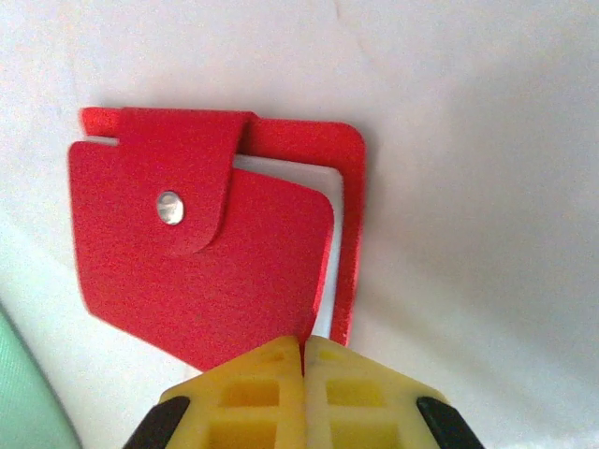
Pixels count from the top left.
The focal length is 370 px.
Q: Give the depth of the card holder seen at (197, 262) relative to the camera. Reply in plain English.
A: Around 4.5 inches.
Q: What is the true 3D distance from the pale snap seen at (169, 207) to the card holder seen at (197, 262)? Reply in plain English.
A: Roughly 0.7 inches in a straight line.
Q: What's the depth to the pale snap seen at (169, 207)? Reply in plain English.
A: 4.5 inches.
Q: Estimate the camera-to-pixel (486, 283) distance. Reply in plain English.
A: That's 3.4 inches.
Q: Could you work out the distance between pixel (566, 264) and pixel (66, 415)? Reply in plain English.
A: Just about 9.8 inches.
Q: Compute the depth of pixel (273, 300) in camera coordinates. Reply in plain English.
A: It's roughly 4.1 inches from the lens.
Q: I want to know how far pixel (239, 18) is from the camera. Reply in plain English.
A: Estimated at 3.9 inches.
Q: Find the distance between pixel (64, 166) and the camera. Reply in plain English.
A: Depth: 6.0 inches.
